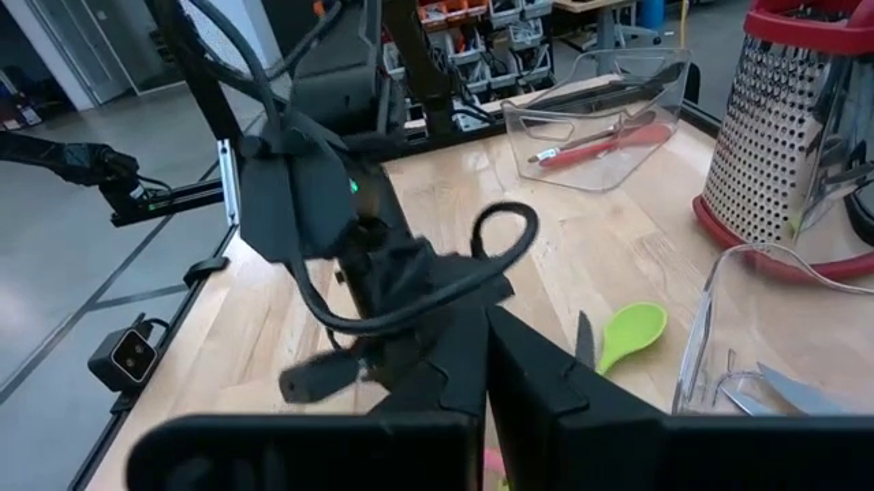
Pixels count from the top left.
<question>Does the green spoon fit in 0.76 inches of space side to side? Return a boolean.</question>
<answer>False</answer>
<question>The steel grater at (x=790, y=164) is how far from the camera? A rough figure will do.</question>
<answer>Approx. 13 inches.</answer>
